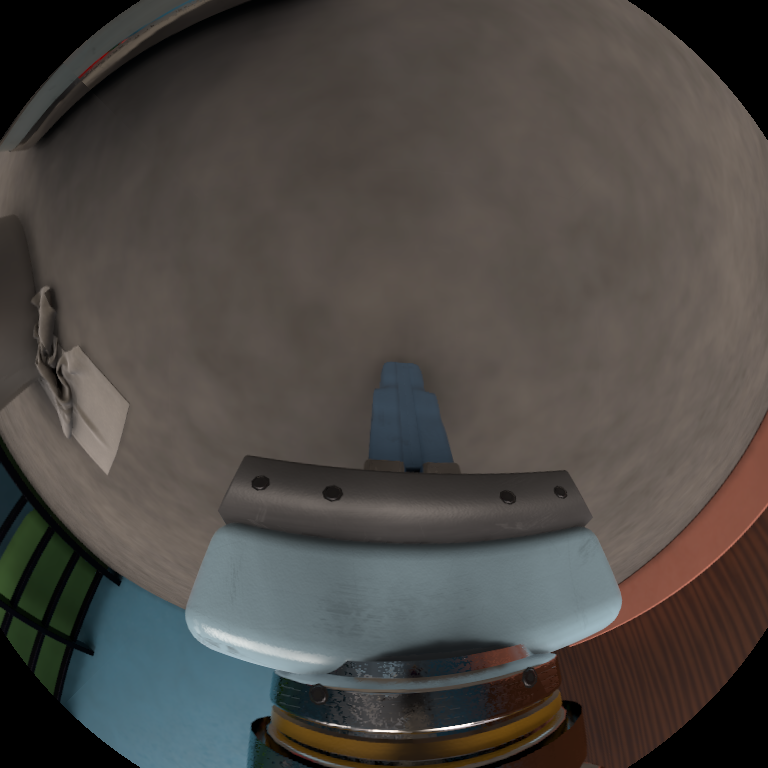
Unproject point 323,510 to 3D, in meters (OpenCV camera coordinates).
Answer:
(-0.013, 0.027, 0.054)

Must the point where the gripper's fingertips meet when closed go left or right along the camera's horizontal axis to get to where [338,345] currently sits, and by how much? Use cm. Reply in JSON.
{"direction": "left", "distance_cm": 3.5}

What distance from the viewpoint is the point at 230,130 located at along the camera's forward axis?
91 mm

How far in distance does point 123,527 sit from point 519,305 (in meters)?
0.831

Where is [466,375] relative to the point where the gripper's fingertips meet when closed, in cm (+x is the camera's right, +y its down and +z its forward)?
(4.5, -0.6, 1.7)

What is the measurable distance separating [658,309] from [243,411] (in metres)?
0.344

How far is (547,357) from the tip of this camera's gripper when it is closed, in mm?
105

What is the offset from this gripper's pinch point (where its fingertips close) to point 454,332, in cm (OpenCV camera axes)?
(3.3, -3.1, 0.3)

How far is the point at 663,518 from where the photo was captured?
1.166 feet

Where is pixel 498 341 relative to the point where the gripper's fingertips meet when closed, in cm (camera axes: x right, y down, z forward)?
(6.3, -2.7, 0.5)

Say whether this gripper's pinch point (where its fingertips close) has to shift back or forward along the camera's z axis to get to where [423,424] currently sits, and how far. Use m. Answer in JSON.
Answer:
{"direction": "back", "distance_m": 0.054}

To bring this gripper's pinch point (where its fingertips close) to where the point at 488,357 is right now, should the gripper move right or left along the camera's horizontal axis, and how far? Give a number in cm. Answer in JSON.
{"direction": "right", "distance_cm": 5.8}

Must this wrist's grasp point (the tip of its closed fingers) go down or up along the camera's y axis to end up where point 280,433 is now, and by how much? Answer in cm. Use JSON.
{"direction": "down", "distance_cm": 3.7}

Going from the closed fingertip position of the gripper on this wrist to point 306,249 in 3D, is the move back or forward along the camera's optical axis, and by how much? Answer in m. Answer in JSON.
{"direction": "back", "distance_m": 0.020}

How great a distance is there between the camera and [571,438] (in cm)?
20.0

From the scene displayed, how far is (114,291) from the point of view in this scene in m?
0.134

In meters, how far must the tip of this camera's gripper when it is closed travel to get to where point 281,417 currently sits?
0.093

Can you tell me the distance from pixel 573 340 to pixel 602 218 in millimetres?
88

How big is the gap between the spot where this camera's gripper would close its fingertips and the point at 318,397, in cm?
5.9

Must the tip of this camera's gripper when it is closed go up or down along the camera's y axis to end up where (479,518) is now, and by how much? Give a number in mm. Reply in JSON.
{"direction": "down", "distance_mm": 31}
